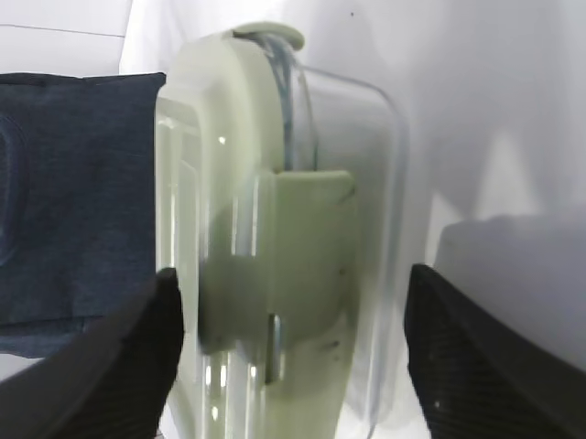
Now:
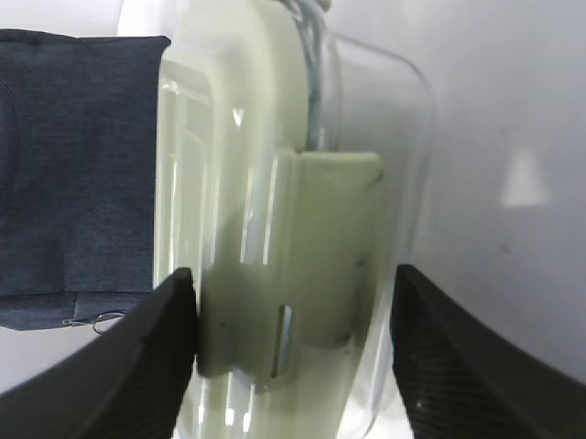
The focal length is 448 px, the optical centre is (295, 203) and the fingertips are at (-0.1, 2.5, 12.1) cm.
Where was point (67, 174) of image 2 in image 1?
[73, 204]
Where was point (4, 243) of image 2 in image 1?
[14, 272]
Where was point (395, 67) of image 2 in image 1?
[363, 93]
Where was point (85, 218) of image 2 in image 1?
[91, 245]
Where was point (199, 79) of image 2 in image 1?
[189, 113]
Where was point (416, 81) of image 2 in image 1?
[384, 105]
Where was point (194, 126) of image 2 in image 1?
[188, 157]
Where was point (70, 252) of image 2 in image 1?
[77, 279]
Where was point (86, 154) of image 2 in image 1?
[91, 184]
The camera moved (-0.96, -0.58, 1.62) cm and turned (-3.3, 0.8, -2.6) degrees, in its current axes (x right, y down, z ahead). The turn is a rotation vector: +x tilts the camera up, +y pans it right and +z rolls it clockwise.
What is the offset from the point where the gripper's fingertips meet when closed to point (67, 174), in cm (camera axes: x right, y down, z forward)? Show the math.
Same point in image 1: (73, 204)
Lens distortion: small
With the camera's turn undone = (73, 204) rotated by (3.3, -0.8, 2.6) degrees = (65, 168)
Disparity in y = 168 - 174 = -6 px, too small to triangulate
Depth by eye ≈ 32.5 cm
Right of the camera = (x - centre x) · depth / focal length = (67 - 295) · 32.5 / 448 = -16.5 cm
Down from the camera = (y - centre y) · depth / focal length = (174 - 203) · 32.5 / 448 = -2.1 cm
From the fingertips = (right, down, depth) - fingertips = (-16.5, -2.1, 32.5) - (-0.1, 2.5, 12.1) = (-16.4, -4.6, 20.4) cm
Would the fingertips close on that exact spot? no
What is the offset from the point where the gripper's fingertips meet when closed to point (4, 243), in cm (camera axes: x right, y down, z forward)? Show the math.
Same point in image 1: (14, 272)
Lens distortion: small
With the camera's turn undone = (14, 272) rotated by (3.3, -0.8, 2.6) degrees = (5, 233)
Disparity in y = 233 - 243 = -10 px
Pixels from centre = 233 - 203 = 30 px
Depth = (focal length · move down - pixels from centre · move ahead) / disparity = (448 · (-0.58) - 30 · 1.62) / (-10) = (-259.84 - 48.6) / (-10) = -308.44 / (-10) = 30.8 cm
Right of the camera ≈ -19.7 cm
Down from the camera ≈ 2.8 cm
From the fingertips = (right, down, depth) - fingertips = (-19.7, 2.8, 30.8) - (-0.1, 2.5, 12.1) = (-19.6, 0.3, 18.7) cm
Would the fingertips close on that exact spot? no
